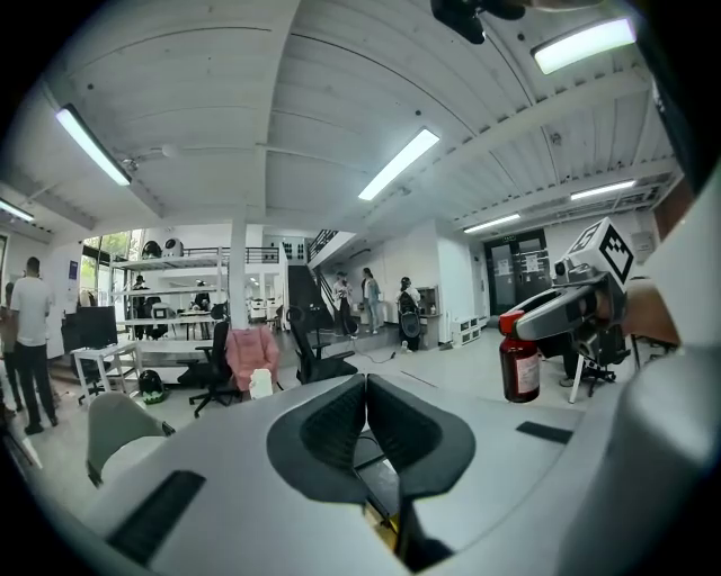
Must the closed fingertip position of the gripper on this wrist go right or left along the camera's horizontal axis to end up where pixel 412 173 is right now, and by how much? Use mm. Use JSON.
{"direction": "right", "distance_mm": 688}

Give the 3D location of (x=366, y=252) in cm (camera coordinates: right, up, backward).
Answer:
(8.2, 121.8, -544.1)

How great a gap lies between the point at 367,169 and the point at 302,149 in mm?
880

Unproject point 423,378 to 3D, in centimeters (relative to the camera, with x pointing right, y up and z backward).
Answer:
(84.2, -127.3, -221.4)

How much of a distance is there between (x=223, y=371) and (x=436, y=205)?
13.739 feet

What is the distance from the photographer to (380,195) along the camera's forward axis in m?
2.665

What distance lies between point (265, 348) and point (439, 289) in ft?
10.955

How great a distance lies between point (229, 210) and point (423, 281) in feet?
13.543

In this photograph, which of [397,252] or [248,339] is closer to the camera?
[248,339]

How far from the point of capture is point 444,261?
3.494 m

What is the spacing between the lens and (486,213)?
10.083 ft

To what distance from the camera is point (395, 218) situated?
356.6cm

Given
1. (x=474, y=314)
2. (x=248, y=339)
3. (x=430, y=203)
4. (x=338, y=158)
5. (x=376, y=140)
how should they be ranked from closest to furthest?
(x=376, y=140)
(x=338, y=158)
(x=248, y=339)
(x=430, y=203)
(x=474, y=314)

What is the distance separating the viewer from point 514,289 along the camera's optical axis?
4.033m

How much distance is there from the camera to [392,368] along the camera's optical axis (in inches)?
104.90

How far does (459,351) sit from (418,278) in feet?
5.993

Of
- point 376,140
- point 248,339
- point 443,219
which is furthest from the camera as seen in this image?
point 443,219

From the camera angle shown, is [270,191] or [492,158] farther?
[270,191]

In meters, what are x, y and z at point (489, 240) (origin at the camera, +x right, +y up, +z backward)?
(3.872, 1.547, -4.477)

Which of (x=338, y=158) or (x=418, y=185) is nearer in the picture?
(x=338, y=158)

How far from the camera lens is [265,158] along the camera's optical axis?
137.0cm

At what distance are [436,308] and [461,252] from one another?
160.9 centimetres

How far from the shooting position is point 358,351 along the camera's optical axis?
11.560ft

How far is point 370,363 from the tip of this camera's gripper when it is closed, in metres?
3.099

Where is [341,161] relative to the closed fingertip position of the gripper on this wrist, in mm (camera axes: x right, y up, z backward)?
(-286, 1667, -1718)

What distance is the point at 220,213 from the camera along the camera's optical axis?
226.7cm

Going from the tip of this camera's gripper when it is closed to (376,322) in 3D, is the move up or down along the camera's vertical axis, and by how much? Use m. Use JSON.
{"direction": "down", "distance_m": 0.754}
